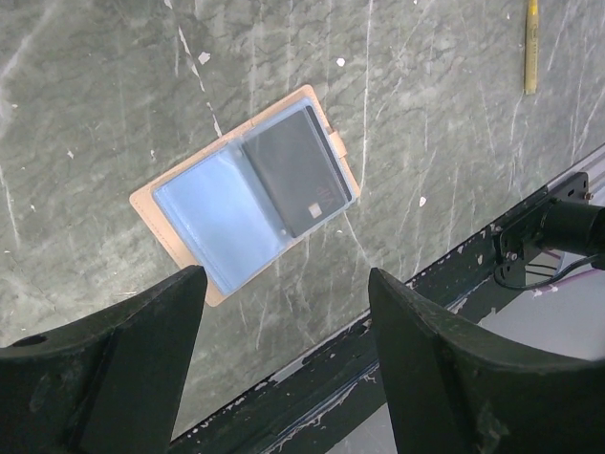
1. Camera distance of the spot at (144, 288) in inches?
10.3 inches
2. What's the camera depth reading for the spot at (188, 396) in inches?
11.6 inches
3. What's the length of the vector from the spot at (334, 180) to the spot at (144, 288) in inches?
6.4 inches
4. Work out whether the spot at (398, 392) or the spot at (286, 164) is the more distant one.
The spot at (286, 164)
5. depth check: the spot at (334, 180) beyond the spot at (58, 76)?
Yes
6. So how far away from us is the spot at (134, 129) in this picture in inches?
9.4 inches
